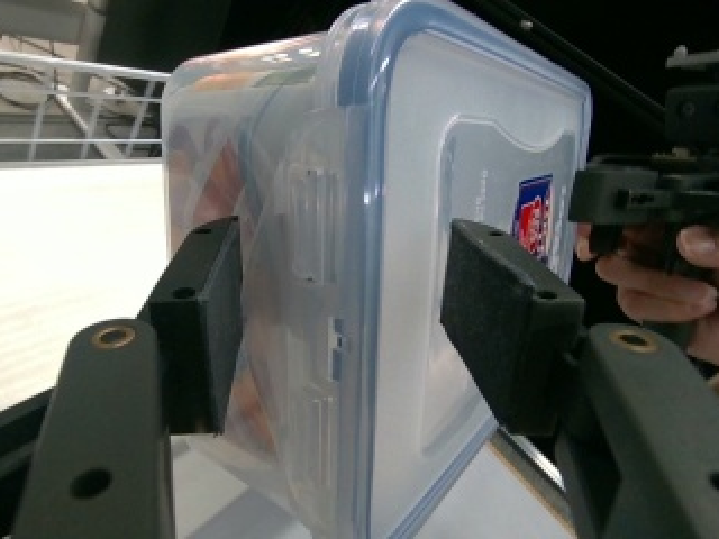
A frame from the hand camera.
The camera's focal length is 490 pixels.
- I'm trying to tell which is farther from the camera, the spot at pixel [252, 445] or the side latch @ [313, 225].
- That would be the spot at pixel [252, 445].
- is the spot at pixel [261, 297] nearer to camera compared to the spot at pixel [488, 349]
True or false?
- false
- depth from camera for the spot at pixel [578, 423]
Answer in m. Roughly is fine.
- 0.08 metres or so.
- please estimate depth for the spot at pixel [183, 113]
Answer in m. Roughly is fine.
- About 0.16 metres from the camera.
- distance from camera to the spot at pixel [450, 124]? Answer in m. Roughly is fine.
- Depth: 0.15 metres.
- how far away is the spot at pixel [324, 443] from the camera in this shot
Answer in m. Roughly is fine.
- Maybe 0.13 metres.
